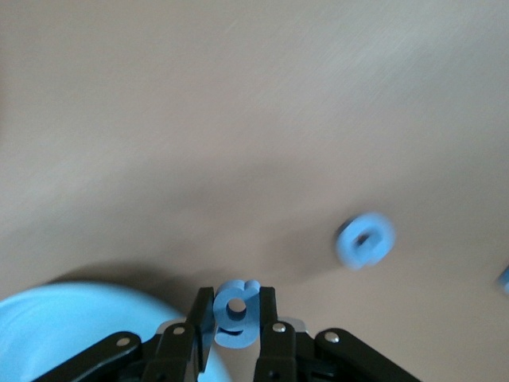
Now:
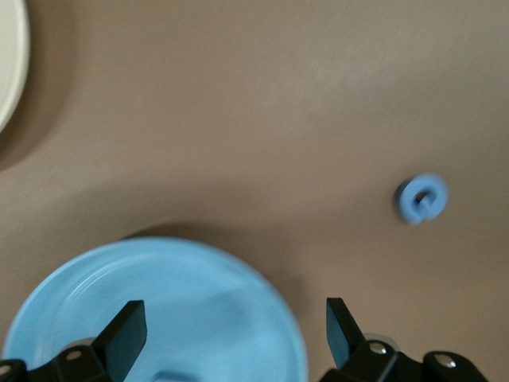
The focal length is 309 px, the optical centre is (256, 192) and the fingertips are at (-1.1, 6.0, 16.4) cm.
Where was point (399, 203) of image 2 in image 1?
[338, 245]
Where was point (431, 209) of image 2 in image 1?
[374, 253]
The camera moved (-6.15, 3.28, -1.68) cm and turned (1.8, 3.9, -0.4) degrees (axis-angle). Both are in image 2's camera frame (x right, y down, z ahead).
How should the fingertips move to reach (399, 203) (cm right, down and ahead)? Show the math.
In image 1: (338, 245)
Lens distortion: small
With the camera's turn undone = (338, 245) rotated by (-1.8, -3.9, 0.4) degrees = (316, 255)
Parallax in x = 316 − 399 = -83 px
Pixels from centre = 316 − 256 = 60 px
Depth = (focal length × move right − pixels from centre × move ahead) / parallax = (309 × (-6.15) − 60 × (-1.68)) / (-83) = (-1900.35 − (-100.8)) / (-83) = -1799.55 / (-83) = 21.7 cm
Right of the camera = (x − centre x) × depth / focal length = (399 − 256) × 21.7 / 309 = 10.0 cm
Down from the camera = (y − centre y) × depth / focal length = (203 − 192) × 21.7 / 309 = 0.8 cm
Offset = (right, down, depth) − fingertips = (10.0, 0.8, 21.7) − (-1.1, 6.0, 16.4) = (11.1, -5.2, 5.3) cm
Would closing now pinch that exact spot? no
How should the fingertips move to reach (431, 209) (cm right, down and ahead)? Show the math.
In image 1: (374, 253)
Lens distortion: small
With the camera's turn undone = (374, 253) rotated by (-1.8, -3.9, 0.4) degrees = (351, 262)
Parallax in x = 351 − 431 = -80 px
Pixels from centre = 351 − 256 = 95 px
Depth = (focal length × move right − pixels from centre × move ahead) / parallax = (309 × (-6.15) − 95 × (-1.68)) / (-80) = (-1900.35 − (-159.6)) / (-80) = -1740.75 / (-80) = 21.8 cm
Right of the camera ≈ 12.5 cm
Down from the camera ≈ 1.2 cm
Offset = (right, down, depth) − fingertips = (12.5, 1.2, 21.8) − (-1.1, 6.0, 16.4) = (13.6, -4.8, 5.4) cm
Would closing now pinch that exact spot? no
